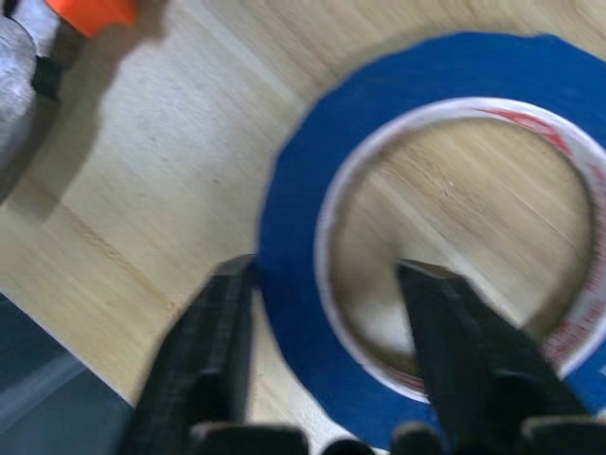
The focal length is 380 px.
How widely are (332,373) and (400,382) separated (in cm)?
1.9

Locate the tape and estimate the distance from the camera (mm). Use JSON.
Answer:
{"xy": [294, 189], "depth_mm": 108}

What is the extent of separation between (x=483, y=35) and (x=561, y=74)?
2.4cm

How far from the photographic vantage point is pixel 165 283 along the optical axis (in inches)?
4.63

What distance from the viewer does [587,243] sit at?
0.360ft

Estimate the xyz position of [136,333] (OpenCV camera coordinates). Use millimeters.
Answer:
(-53, 34, 120)

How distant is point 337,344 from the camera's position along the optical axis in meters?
0.104

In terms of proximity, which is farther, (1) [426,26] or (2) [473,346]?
(1) [426,26]

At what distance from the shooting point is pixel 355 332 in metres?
0.114

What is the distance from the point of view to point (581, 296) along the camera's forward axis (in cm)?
11.0

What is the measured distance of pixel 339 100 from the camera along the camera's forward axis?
10.7 cm

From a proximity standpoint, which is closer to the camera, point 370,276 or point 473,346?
point 473,346

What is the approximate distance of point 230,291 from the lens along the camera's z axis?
0.255ft

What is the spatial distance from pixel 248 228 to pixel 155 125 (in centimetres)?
4.2

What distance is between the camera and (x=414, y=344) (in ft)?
0.298

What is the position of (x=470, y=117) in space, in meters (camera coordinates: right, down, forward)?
(0.049, -0.032, 0.108)

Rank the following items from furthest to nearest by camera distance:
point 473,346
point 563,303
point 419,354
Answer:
point 563,303 > point 419,354 > point 473,346

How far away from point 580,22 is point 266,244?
0.110 m
